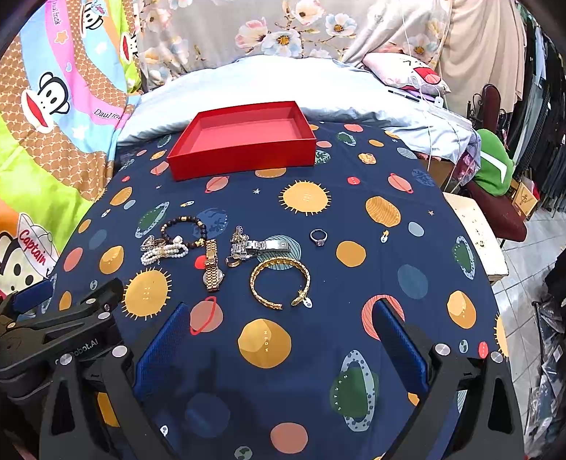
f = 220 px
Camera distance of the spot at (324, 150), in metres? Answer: 0.402 m.
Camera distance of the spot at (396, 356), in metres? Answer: 0.078 m.
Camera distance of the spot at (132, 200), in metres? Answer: 0.331 m.
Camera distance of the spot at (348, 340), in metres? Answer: 0.178 m.
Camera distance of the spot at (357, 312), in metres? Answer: 0.197 m.
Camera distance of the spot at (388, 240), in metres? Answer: 0.254 m.
